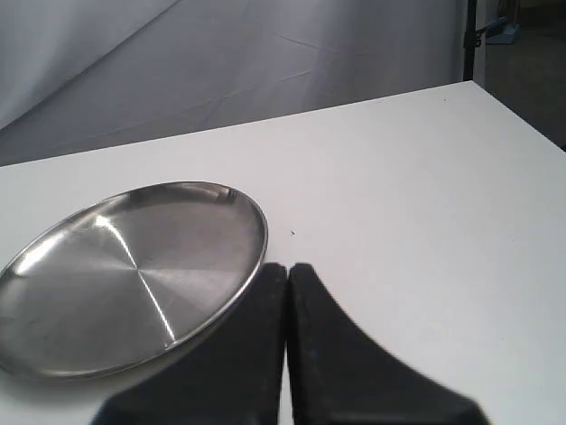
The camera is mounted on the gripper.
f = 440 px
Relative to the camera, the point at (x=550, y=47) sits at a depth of 2.706 m.
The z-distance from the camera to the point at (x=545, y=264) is 0.358 m.
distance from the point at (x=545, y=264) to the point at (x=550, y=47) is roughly 2.941 m
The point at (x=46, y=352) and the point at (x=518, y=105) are 2.350 m apart.
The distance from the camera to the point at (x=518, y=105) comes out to 2.184 m.
